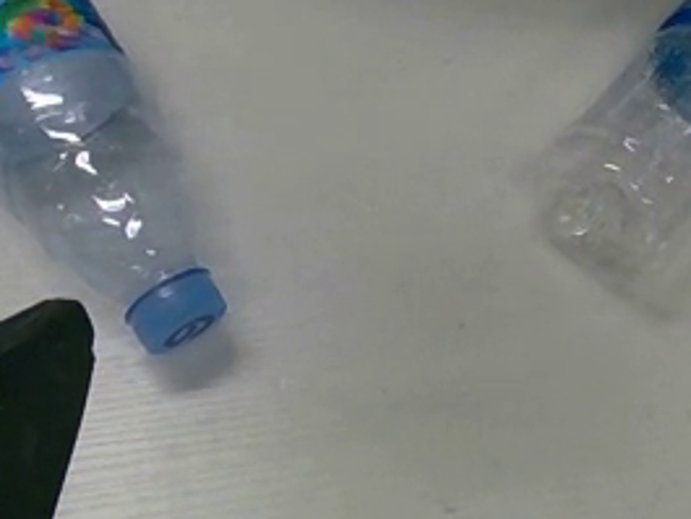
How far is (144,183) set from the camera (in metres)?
0.362

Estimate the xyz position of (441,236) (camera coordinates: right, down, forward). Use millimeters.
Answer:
(39, -10, 407)

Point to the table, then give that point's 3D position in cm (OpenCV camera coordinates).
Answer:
(402, 350), at (2.2, 3.4, 38.4)

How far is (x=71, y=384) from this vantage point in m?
0.150

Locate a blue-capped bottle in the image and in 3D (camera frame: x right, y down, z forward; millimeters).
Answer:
[50, 129], at (-100, -45, 356)

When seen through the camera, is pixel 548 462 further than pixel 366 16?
No

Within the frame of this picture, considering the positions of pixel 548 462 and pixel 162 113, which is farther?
pixel 162 113

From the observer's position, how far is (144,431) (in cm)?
36.6

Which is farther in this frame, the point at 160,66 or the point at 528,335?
the point at 160,66

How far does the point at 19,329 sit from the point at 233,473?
0.235 metres

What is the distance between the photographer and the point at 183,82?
16.89 inches

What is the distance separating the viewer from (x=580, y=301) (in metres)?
0.398

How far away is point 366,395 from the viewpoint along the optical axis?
37.6 centimetres

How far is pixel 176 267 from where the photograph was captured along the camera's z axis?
1.164 ft

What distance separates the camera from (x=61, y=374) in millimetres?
145

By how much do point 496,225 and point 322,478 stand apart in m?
0.123

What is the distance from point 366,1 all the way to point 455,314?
15.4cm

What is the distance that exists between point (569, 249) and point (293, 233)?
11.1 cm

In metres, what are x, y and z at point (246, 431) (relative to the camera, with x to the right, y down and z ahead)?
(-0.034, 0.060, 0.368)
